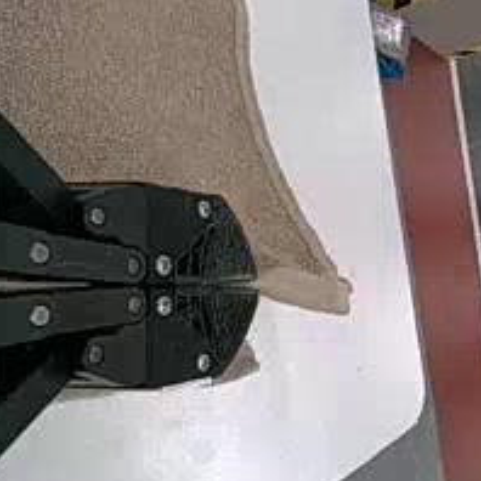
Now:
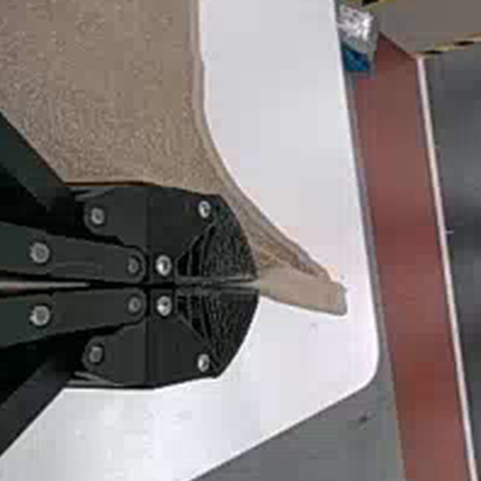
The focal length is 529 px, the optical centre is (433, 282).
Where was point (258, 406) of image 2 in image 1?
[306, 464]
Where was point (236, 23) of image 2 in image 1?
[276, 65]
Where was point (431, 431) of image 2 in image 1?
[469, 435]
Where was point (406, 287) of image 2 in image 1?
[443, 291]
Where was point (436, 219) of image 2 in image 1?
[471, 219]
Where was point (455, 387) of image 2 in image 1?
out of view
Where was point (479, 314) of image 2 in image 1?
out of view
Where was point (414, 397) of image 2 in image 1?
[452, 401]
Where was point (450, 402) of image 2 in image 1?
out of view
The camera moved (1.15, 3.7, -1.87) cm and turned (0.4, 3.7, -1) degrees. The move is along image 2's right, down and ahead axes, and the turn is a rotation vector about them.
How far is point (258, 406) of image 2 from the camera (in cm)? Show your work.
Same point in image 1: (306, 464)
Lens distortion: small
Without the rotation = (306, 464) rotated by (-0.4, -3.7, 1) degrees = (266, 469)
Shift in y = 469 − 406 = 63 px
Pixels from centre = 469 − 282 = 187 px
Depth = (focal length × move down − pixels from centre × move ahead) / shift = (529 × 3.7 − 187 × (-1.87)) / 63 = (1957.3 − (-349.69)) / 63 = 2306.99 / 63 = 36.6 cm
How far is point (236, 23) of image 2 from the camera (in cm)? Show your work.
Same point in image 1: (276, 65)
Lens distortion: small
Without the rotation = (276, 65) rotated by (-0.4, -3.7, 1) degrees = (242, 62)
Shift in y = 62 − 23 = 39 px
Pixels from centre = 62 − 282 = -220 px
Depth = (focal length × move down − pixels from centre × move ahead) / shift = (529 × 3.7 − (-220) × (-1.87)) / 39 = (1957.3 − 411.4) / 39 = 1545.9 / 39 = 39.6 cm
